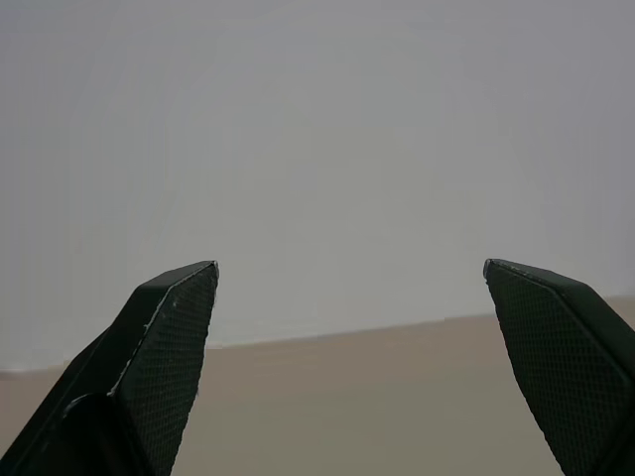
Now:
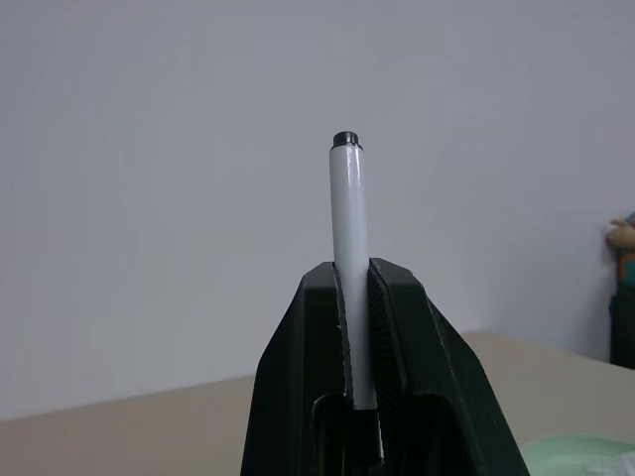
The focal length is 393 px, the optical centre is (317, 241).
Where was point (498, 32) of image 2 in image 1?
out of view
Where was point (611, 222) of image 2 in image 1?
out of view
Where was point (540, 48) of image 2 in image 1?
out of view
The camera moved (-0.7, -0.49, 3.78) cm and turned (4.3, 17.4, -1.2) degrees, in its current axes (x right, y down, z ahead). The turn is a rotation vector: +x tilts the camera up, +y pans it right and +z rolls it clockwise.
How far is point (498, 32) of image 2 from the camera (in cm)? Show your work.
Match in image 1: out of view, so can't triangulate
Depth: about 80.3 cm
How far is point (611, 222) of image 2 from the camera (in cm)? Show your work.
Match in image 1: out of view, so can't triangulate
Depth: about 102.8 cm
